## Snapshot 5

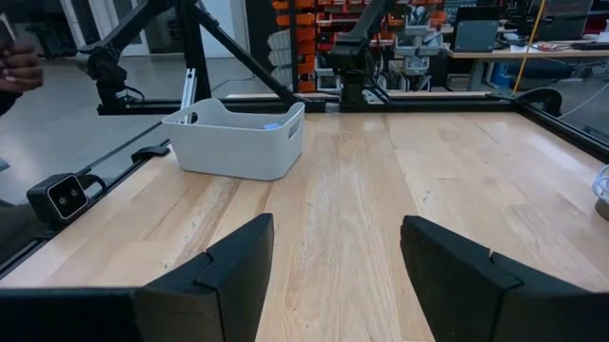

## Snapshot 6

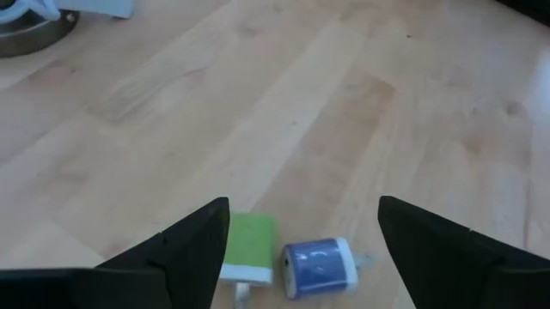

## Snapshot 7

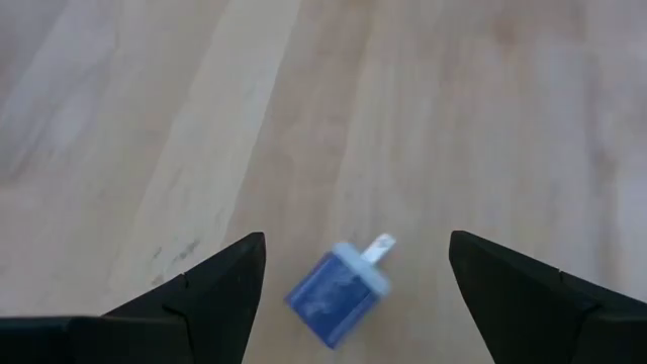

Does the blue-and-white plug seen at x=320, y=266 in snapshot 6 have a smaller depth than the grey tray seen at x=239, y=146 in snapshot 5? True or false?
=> true
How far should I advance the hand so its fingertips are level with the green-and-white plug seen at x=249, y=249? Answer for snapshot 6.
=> approximately 0.8 inches
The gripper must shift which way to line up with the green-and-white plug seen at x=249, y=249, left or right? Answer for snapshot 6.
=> left
